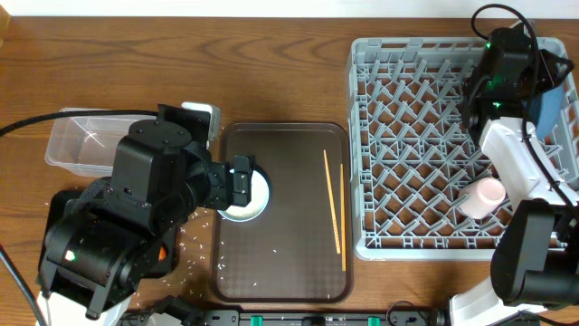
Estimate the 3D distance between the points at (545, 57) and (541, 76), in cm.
3.0
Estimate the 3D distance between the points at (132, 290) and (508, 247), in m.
0.411
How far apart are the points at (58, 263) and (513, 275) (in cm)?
46.1
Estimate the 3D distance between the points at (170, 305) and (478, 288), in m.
0.490
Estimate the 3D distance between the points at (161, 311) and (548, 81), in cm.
73.1
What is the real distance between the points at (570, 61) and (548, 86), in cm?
10.2
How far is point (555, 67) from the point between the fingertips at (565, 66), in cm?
1.5
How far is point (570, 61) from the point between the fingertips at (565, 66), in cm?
1.8
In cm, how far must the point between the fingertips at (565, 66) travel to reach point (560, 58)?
3.9
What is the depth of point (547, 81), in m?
0.667
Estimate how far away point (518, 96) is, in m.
0.691
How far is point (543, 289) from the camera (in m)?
0.460
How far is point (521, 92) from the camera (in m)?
0.684
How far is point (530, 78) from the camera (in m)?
0.679
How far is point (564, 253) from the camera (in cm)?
48.8
